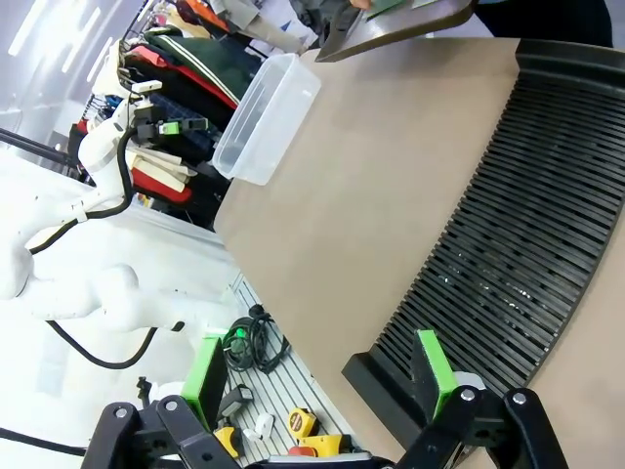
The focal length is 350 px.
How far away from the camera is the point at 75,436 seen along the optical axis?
2.020 m

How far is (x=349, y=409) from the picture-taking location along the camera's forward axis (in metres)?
0.438

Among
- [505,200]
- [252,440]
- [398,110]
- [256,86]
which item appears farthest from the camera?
[256,86]

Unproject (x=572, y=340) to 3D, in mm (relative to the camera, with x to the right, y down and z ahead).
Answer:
(233, 88, 248)

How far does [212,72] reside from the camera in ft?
5.342

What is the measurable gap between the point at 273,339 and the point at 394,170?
1.733 feet

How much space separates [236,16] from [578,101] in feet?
10.478

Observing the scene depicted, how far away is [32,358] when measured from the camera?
5.582 feet

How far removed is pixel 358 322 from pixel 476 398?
396 mm

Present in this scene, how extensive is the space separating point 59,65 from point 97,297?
4431mm

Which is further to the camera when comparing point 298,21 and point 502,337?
point 298,21

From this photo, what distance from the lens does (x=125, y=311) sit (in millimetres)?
788

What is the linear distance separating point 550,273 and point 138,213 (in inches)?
86.93

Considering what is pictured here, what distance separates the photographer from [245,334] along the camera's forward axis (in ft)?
3.025

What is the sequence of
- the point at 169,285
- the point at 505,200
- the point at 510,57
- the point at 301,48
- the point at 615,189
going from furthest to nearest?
the point at 301,48 > the point at 169,285 > the point at 510,57 > the point at 505,200 > the point at 615,189

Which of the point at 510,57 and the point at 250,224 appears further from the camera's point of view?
the point at 250,224

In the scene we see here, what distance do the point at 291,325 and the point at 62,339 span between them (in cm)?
200.4

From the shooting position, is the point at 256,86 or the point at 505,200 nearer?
the point at 505,200

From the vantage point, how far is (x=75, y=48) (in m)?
3.506

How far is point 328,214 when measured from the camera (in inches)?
24.17

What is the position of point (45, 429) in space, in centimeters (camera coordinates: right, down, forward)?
(-207.1, 144.9, 187.6)

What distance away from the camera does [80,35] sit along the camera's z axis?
3411 mm

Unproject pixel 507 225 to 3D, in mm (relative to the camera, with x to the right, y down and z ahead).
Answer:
(203, -18, 332)
